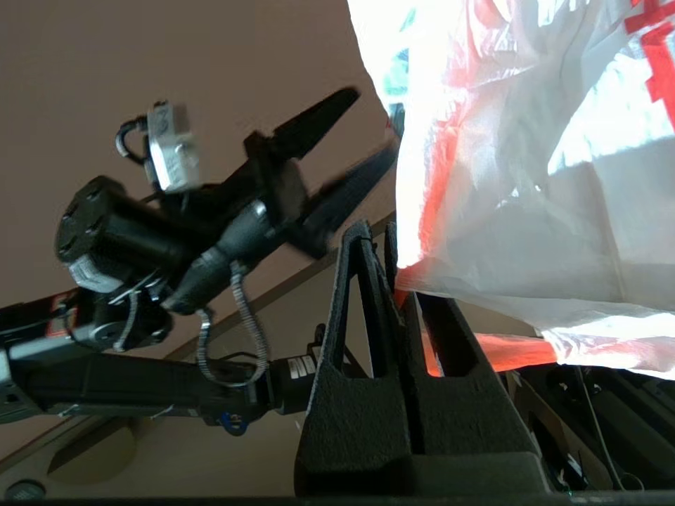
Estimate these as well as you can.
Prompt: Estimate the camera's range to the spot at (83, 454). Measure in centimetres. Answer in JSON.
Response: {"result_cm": 90.6}

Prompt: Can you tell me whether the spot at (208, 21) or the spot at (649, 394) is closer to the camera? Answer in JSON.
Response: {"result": "spot at (649, 394)"}

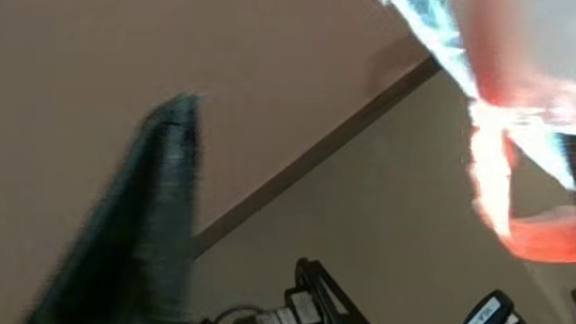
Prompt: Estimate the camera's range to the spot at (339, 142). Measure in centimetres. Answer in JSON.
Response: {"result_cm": 86.7}

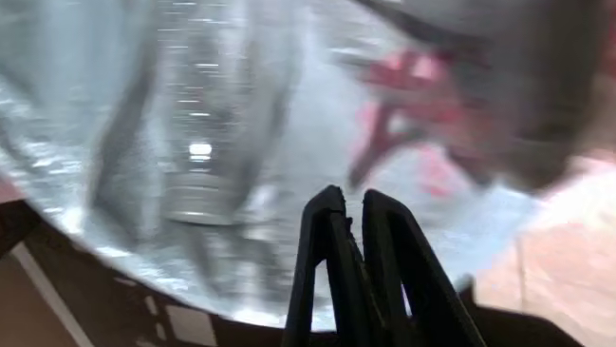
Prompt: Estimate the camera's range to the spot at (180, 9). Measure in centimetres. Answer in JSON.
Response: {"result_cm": 30.8}

